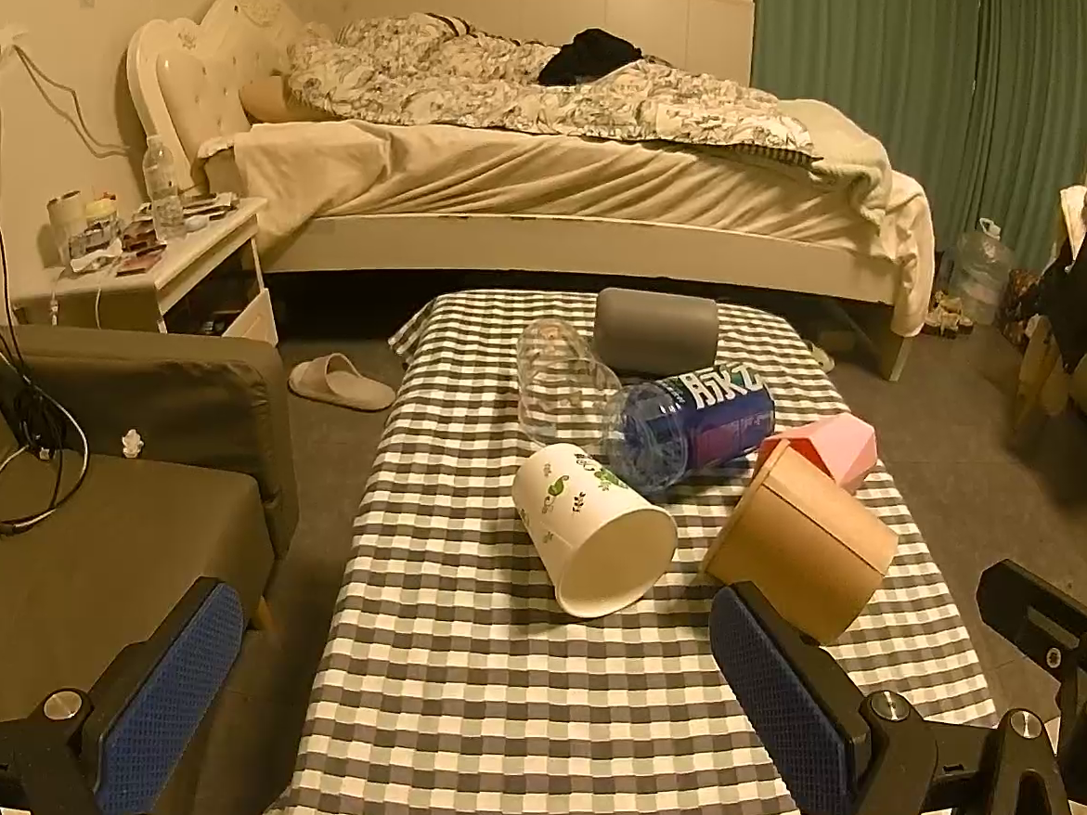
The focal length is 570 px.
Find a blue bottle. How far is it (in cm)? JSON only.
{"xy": [678, 425], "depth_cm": 33.0}
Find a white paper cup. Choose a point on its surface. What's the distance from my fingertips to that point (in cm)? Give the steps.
Where the fingertips would meet: pixel (472, 571), depth: about 13.1 cm
White paper cup: pixel (605, 542), depth: about 26.5 cm
Forward = object depth - fingertip depth = 26.5 - 13.1 = 13.4 cm
Right of the fingertips: about 6.3 cm
Down from the fingertips: about 2.3 cm
Distance = sqrt(forward^2 + right^2 + down^2) = sqrt(13.4^2 + 6.3^2 + 2.3^2) = 15.0 cm
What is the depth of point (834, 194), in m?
1.13
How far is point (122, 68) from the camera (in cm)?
100.1
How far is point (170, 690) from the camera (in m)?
0.08
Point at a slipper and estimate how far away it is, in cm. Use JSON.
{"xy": [327, 379], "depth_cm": 133.6}
